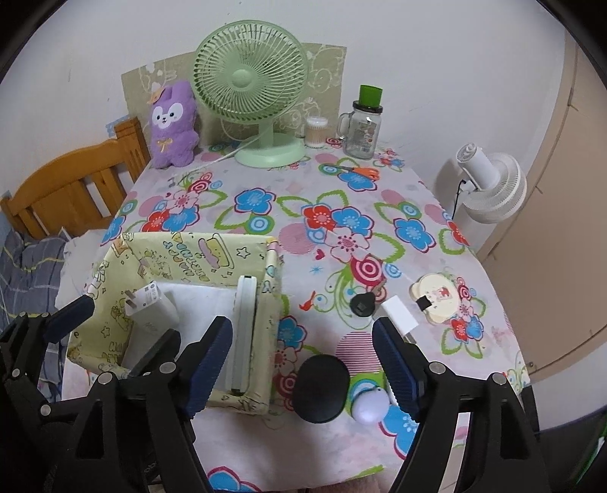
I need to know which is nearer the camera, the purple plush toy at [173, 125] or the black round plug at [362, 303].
The black round plug.
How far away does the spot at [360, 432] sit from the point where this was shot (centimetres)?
About 19.0 centimeters.
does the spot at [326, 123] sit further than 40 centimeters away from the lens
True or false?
True.
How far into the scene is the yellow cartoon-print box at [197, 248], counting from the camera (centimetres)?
About 22.9 centimeters.
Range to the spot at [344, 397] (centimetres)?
About 20.2 centimeters.
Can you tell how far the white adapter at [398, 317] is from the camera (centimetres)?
About 23.7 centimeters.
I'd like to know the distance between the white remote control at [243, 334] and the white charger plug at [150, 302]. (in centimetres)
About 10.7 centimeters.
